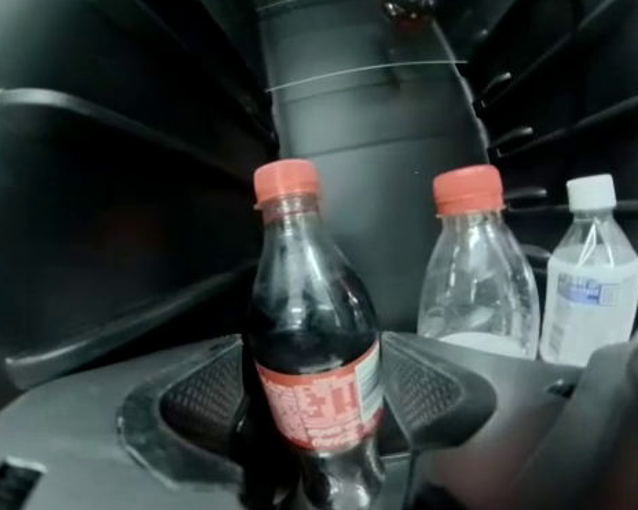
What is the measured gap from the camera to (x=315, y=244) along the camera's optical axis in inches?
4.07

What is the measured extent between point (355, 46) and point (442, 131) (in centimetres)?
17.9

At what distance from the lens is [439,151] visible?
0.232 m

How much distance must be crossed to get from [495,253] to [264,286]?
11.6 centimetres

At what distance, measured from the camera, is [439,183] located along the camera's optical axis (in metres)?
0.093

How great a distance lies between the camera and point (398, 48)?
20.4 centimetres

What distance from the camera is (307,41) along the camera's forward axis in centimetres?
21.9

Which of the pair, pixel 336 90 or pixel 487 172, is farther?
pixel 336 90

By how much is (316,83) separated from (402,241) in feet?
0.822

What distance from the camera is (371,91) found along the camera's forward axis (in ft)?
0.744

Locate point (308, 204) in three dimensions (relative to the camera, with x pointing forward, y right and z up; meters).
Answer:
(0.103, -0.005, 0.026)

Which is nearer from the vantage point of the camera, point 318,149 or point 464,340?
point 464,340

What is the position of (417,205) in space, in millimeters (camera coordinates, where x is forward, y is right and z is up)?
(250, 128, 62)

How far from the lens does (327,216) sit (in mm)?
268

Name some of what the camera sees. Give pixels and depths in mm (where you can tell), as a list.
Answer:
- soda bottle (312, 330): 96 mm
- smaller white-capped water bottle (591, 276)
- clear red-capped bottle (475, 270)
- open black fridge (39, 234)

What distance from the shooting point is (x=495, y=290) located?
82 mm

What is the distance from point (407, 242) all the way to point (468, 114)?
20.2cm
